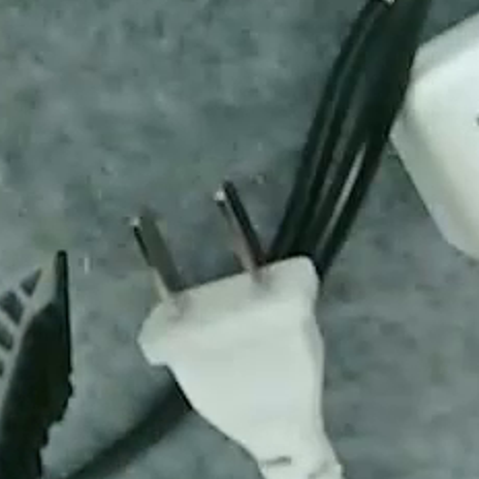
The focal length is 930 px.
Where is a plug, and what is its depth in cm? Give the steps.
Position in the image: (238, 339)
Edge pixels: (176, 379), (323, 355)
Span in the image = sqrt((323 - 176)**2 + (379 - 355)**2) = 149 px
Real span ~ 2.0 cm
Distance = focal length * real span / span in the image = 930 * 2.0 / 149 = 12.5 cm
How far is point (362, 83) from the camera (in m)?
0.13
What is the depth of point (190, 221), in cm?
14.0
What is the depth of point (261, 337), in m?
0.12
